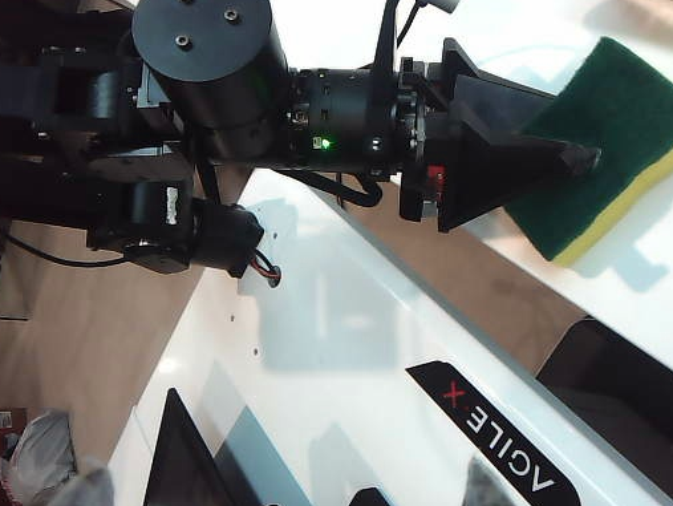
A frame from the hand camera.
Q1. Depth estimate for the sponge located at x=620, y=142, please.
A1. 29.9 cm

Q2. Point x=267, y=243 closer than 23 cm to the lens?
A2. no

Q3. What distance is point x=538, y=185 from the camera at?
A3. 29.8 cm

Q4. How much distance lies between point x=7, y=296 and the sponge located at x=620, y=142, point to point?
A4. 445.6 cm

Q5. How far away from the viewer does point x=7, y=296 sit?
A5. 408.4 cm

